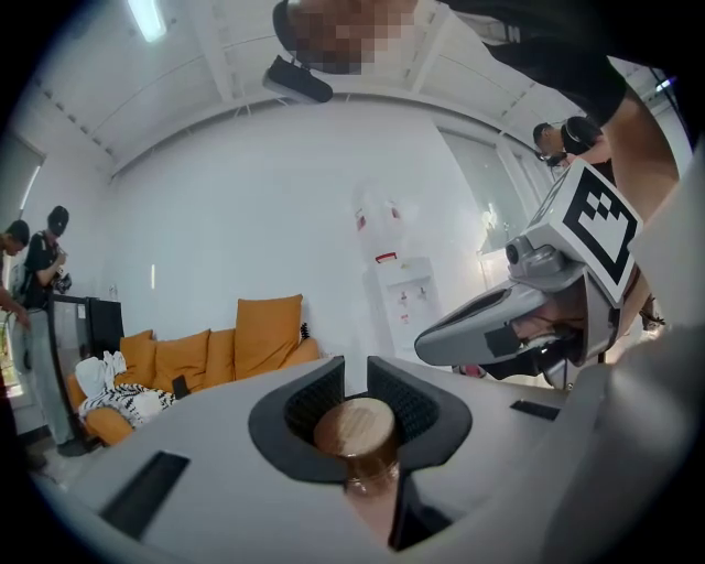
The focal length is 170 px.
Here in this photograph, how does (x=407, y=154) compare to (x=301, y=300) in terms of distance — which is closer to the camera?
(x=301, y=300)

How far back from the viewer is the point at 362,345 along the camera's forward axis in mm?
1045

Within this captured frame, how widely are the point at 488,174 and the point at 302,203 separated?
2603 millimetres

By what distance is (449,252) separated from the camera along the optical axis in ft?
4.099

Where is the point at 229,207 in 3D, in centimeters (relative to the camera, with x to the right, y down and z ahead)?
(-94.8, -54.6, 104.7)

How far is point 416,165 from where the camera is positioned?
1341 millimetres

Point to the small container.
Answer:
[355, 429]

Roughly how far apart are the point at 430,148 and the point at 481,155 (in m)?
1.345

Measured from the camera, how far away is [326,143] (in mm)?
1236

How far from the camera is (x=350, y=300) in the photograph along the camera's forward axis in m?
1.080

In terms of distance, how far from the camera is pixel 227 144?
1.106 metres

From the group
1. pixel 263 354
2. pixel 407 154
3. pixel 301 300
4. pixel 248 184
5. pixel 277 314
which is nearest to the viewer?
pixel 263 354

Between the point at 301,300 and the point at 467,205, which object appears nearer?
the point at 301,300

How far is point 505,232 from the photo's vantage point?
5.348ft

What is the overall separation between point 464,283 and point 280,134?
6.943ft

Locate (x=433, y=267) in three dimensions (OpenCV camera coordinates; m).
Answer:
(0.612, -0.089, 1.201)

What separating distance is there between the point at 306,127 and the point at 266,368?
1.970m

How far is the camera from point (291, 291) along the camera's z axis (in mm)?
1036
